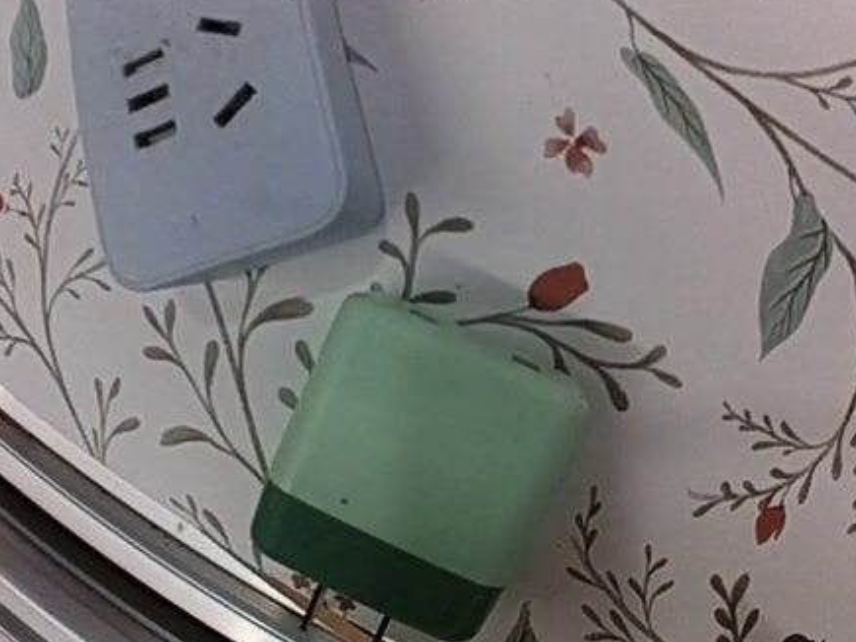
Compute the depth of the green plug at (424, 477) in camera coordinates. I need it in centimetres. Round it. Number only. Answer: 9
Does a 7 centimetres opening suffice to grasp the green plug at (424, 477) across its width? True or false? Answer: True.
